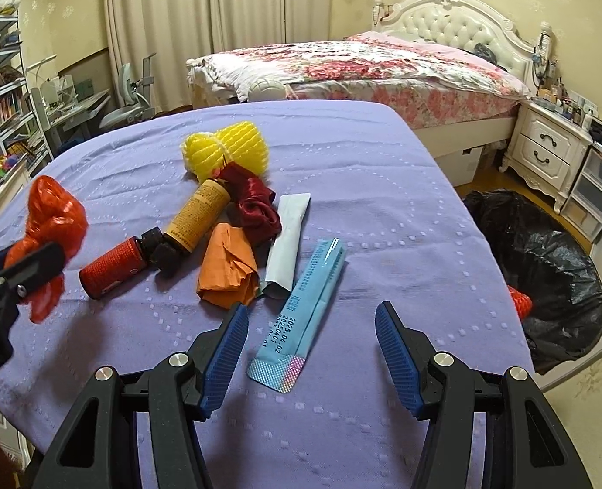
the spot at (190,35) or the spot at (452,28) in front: the spot at (452,28)
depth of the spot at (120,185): 25.5 cm
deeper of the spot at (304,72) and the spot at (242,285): the spot at (304,72)
